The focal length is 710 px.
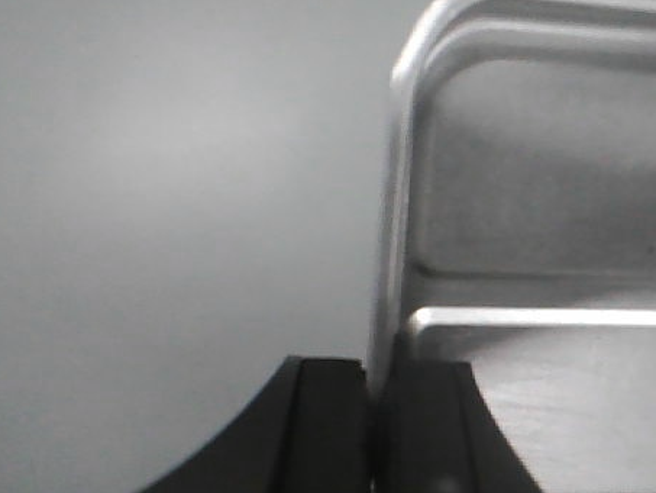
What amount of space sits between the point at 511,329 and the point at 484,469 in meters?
0.092

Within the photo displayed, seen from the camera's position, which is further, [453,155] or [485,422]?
[453,155]

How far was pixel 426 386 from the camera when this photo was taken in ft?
0.340

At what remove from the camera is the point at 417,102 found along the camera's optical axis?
0.151m

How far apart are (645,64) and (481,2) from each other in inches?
1.68

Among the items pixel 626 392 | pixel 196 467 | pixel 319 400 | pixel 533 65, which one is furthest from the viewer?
pixel 626 392

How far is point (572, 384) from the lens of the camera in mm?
202

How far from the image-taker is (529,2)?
0.139m

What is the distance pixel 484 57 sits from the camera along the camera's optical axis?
0.489ft

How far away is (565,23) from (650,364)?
106 millimetres

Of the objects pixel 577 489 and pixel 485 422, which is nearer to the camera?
pixel 485 422

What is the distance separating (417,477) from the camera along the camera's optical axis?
0.084 meters

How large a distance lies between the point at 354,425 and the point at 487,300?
0.081m

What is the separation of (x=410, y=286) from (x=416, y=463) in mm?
79

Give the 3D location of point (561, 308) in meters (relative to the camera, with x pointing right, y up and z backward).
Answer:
(0.058, -0.015, -0.174)

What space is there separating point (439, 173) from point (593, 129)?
3.5 cm

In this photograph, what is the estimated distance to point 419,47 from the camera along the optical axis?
137 millimetres

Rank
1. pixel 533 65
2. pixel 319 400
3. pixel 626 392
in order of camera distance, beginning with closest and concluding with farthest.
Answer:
pixel 319 400
pixel 533 65
pixel 626 392

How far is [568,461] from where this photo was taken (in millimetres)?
211

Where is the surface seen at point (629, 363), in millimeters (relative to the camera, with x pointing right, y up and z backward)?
(85, -33, -199)

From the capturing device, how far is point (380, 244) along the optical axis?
0.195m

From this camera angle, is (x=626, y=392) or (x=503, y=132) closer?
(x=503, y=132)

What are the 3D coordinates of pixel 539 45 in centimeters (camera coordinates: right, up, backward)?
(4.5, 4.2, -15.0)
